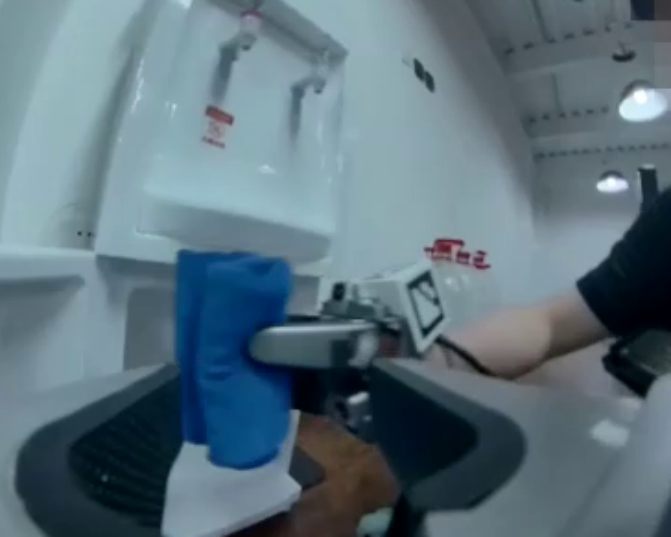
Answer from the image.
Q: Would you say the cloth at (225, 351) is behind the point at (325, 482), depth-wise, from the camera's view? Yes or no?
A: no
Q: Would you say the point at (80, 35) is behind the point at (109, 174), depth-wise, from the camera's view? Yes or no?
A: yes
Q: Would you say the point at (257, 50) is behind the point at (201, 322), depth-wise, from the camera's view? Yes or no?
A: yes
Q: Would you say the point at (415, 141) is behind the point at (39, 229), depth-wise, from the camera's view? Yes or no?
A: yes
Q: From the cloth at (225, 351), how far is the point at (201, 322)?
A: 2.4 cm
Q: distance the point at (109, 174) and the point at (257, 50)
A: 24.6 cm
